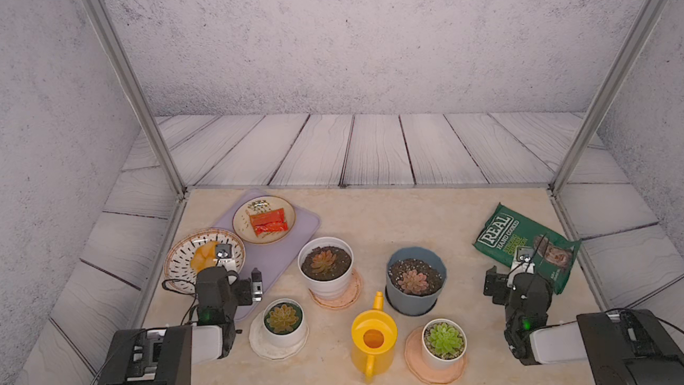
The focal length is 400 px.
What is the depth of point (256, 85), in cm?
101.6
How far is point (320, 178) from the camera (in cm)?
125.2
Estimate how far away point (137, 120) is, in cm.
104.9
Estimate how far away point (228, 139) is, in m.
1.144
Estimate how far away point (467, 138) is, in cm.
113.9
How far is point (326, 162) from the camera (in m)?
1.197
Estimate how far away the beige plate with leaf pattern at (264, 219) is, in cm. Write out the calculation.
Physical size ≈ 18.4 cm
Edge pixels: (231, 219), (296, 219)
Size in pixels = 296 - 231 = 65 px
Distance from the camera = focal length * physical size / size in pixels = 400 * 18.4 / 65 = 113.2 cm
